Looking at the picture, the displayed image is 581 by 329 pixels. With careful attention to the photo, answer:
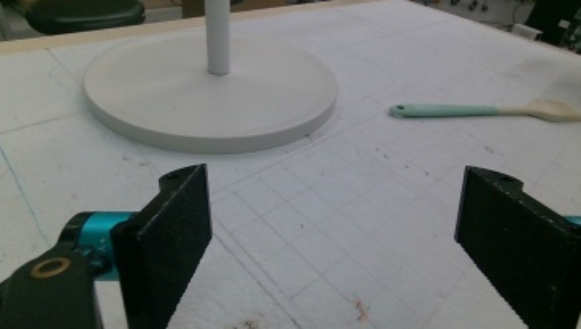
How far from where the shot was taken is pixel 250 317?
0.145 metres

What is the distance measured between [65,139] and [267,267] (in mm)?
165

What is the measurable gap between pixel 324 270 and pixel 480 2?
3.829 meters

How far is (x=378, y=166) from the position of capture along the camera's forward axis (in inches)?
9.62

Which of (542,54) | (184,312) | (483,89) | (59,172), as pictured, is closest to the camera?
(184,312)

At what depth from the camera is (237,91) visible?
284mm

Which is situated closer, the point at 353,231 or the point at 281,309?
the point at 281,309

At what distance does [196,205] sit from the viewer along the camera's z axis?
9.3 cm

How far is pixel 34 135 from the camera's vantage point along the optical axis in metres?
0.229

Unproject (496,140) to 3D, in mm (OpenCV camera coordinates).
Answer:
(179, -21, 293)

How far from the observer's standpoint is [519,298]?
0.076 meters

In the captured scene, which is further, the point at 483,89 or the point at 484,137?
the point at 483,89

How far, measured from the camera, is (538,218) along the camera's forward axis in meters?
0.070

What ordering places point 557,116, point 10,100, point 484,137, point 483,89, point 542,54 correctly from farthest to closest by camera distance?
point 542,54
point 483,89
point 557,116
point 484,137
point 10,100

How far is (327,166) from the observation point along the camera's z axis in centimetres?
23.8

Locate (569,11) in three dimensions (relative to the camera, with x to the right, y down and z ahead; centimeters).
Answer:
(184.3, -100.8, 222.0)

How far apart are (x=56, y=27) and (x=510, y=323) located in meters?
1.139

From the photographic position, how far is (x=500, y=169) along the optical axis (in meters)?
0.258

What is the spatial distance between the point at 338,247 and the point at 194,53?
247mm

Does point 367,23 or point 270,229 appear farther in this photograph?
point 367,23

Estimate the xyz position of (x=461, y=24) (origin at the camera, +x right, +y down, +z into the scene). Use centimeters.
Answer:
(31.7, -25.9, 62.9)

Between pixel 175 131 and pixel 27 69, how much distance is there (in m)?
0.178

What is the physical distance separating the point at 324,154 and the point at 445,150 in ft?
0.335
